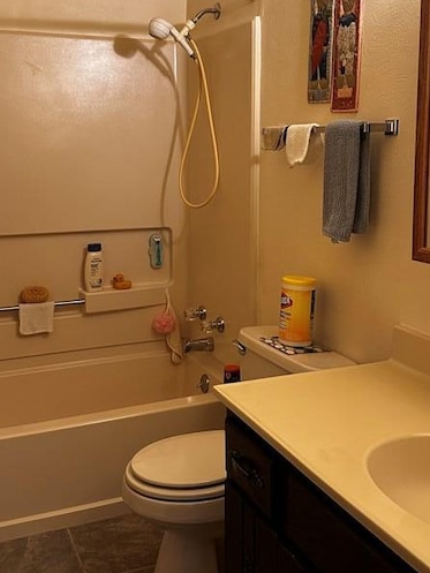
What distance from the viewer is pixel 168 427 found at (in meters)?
2.69

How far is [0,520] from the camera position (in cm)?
253

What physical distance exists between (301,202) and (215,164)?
0.70 m

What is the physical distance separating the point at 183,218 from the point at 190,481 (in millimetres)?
1514

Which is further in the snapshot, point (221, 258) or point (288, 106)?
point (221, 258)

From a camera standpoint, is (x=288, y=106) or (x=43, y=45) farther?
(x=43, y=45)

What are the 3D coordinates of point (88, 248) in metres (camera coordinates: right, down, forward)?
(-0.57, -0.17, 3.11)

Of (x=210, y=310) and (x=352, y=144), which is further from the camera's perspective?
(x=210, y=310)

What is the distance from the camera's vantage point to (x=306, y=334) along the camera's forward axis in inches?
85.1

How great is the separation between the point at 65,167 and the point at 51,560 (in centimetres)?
157

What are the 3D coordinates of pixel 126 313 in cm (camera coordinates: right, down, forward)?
(-41, 12, 325)

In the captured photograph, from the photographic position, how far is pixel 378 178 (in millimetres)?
1891

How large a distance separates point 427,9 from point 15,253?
2.05 meters

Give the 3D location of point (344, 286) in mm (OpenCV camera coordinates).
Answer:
(388, -2, 2092)

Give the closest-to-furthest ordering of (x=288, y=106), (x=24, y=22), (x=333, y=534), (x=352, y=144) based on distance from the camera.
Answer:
(x=333, y=534)
(x=352, y=144)
(x=288, y=106)
(x=24, y=22)

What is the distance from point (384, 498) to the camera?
47.0 inches

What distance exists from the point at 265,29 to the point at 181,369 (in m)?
1.66

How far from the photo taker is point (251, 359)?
2278 mm

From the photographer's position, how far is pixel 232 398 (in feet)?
5.29

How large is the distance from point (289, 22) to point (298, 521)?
1593mm

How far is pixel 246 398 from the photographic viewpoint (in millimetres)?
1609

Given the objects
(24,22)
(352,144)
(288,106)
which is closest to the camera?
(352,144)

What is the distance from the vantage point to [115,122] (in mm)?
3078
